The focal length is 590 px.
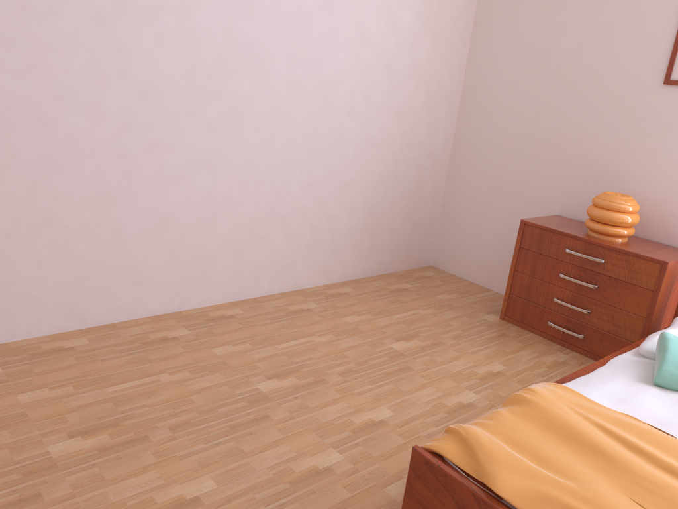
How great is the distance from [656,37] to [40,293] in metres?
3.32

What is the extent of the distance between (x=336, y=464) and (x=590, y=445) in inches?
32.4

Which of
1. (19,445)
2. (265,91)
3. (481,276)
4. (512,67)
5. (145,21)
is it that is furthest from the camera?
(481,276)

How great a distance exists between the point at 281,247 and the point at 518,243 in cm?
137

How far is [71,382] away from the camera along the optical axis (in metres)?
2.32

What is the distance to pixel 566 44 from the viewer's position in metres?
3.48

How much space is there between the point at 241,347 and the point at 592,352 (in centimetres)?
185

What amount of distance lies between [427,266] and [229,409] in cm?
243

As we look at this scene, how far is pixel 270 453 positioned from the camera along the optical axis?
2041 mm

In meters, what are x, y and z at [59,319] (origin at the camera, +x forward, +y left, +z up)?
(2.68, 1.27, -0.30)

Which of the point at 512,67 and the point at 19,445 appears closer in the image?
the point at 19,445

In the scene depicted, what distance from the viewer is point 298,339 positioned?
2940 mm

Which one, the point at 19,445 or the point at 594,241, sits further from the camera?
the point at 594,241

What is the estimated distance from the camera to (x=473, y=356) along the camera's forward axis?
9.80 feet

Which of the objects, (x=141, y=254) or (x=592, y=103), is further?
(x=592, y=103)

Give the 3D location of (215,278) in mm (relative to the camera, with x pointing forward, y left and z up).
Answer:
(3174, 667, -131)

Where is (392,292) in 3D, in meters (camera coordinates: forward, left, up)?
(3.76, -0.35, -0.24)

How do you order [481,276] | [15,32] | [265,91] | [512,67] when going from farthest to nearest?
1. [481,276]
2. [512,67]
3. [265,91]
4. [15,32]

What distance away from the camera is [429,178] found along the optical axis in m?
4.11

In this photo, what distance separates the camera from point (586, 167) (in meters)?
3.46

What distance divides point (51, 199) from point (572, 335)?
2682 mm

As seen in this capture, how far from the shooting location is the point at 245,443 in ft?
6.82

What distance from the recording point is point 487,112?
12.9 feet
